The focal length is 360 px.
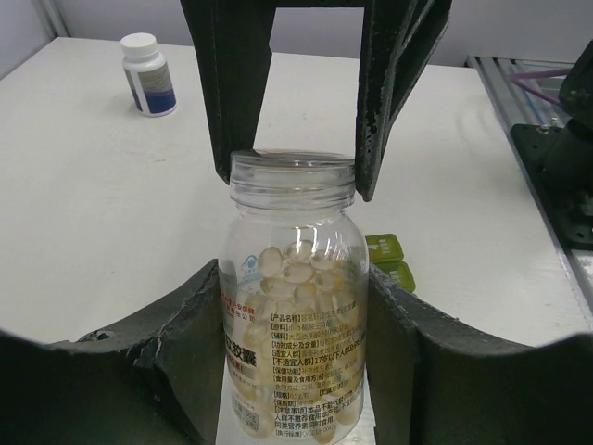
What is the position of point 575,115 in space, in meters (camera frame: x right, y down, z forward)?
(0.261, -0.104, 0.337)

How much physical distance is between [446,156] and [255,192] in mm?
386

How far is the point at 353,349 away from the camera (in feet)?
0.378

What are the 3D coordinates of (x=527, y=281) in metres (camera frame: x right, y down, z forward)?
(0.204, 0.049, 0.318)

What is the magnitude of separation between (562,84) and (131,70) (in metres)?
0.455

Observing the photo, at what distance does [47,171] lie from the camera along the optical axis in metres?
0.394

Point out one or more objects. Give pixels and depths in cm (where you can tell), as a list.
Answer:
- small clear bottle (293, 306)
- white-capped dark bottle (148, 74): 42.2 cm
- green cells (389, 260): 30.0 cm

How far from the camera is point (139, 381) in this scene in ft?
0.209

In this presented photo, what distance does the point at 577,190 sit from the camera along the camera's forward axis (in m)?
0.379

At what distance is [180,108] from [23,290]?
0.933 ft

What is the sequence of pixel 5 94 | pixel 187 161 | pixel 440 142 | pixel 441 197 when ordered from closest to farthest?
pixel 441 197 < pixel 187 161 < pixel 440 142 < pixel 5 94

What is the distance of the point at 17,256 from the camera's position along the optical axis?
32.1 cm

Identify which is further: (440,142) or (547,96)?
(547,96)

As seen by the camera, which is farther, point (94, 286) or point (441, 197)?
point (441, 197)

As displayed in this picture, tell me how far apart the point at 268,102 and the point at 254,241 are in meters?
0.427

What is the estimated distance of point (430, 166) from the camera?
416 mm

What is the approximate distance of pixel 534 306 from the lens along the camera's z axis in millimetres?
302

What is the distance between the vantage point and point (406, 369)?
3.09 inches
